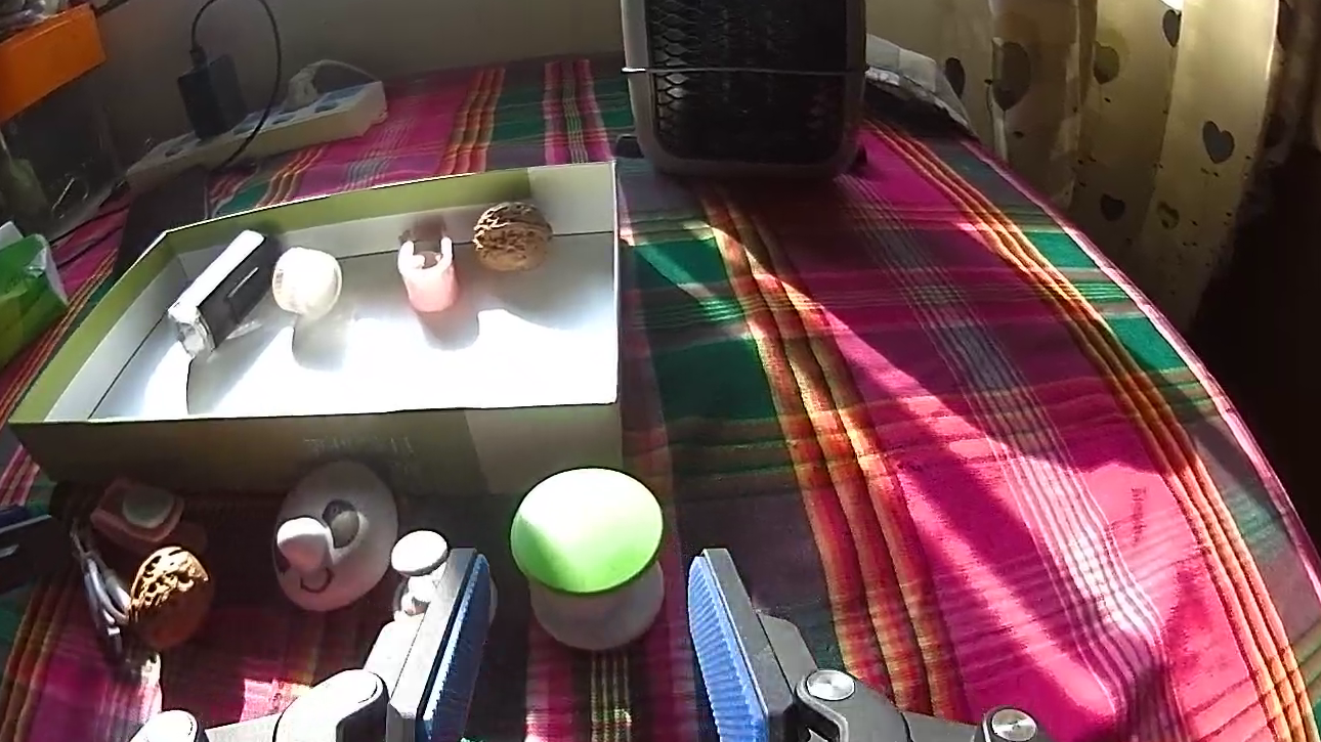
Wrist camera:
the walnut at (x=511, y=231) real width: 1.2 inches
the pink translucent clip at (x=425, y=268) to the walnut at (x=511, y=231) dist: 1.5 inches
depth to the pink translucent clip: 9.6 inches
